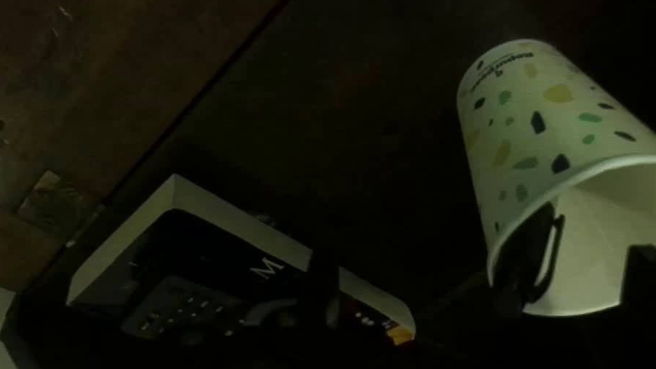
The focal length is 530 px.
Depth of the dark clipped pen at (531,251) from the viewer? (in millimeters) -> roughly 190 mm
Depth of the point at (234,152) from the viewer? (in millimeters) -> roughly 294 mm
what's the real distance the point at (305,209) to the dark clipped pen at (531,251)
(in millimeters) -> roughly 162 mm
How far away from the viewer does the point at (593,208) sit? (in millimeters) -> roughly 236 mm
Work out how far the point at (500,239) is from the camera's viewpoint. (in millimeters) -> roughly 186 mm
between the point at (305,209) and the point at (456,83) which is further from camera -> the point at (305,209)
Judging from the image, how far is the point at (500,239) from the point at (502,249)? (in millimeters) -> roughly 8 mm
